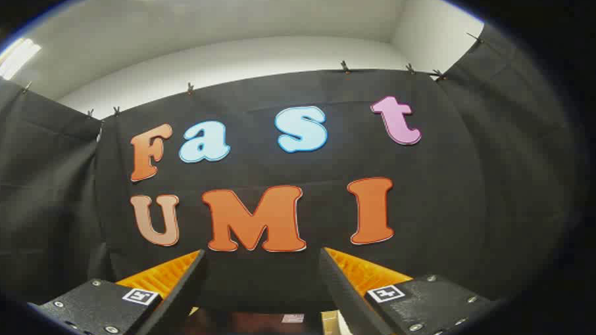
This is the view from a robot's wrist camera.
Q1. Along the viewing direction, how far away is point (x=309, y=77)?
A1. 91.3 centimeters.

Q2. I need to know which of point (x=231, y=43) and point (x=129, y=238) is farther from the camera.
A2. Point (x=231, y=43).

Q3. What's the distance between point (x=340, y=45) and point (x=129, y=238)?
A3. 252.9 centimeters.

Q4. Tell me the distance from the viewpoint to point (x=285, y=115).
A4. 85.0 centimeters.

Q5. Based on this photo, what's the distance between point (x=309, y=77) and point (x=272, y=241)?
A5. 81.1 centimeters.

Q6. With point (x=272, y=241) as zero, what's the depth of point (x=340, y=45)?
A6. 116.7 centimeters.

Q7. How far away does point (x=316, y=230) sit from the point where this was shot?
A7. 73.0 centimeters.

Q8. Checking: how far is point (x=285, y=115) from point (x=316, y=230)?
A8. 52.2 centimeters.

